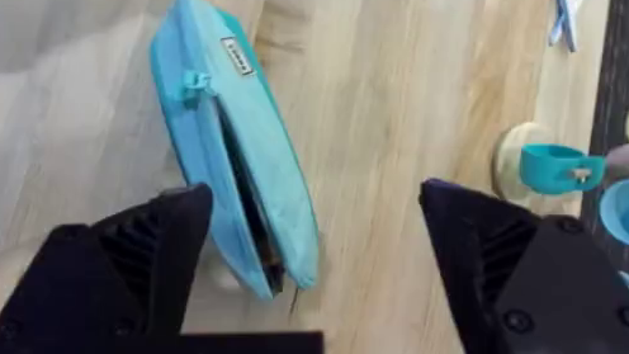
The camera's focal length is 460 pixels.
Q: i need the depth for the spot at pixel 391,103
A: The spot at pixel 391,103 sits about 17.7 in away.
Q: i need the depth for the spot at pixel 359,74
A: The spot at pixel 359,74 sits about 17.3 in away.
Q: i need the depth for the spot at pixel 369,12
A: The spot at pixel 369,12 sits about 17.6 in away.
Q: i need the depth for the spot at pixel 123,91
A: The spot at pixel 123,91 sits about 14.4 in away.
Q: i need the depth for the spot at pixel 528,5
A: The spot at pixel 528,5 sits about 20.3 in away.
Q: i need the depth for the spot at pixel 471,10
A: The spot at pixel 471,10 sits about 19.2 in away.
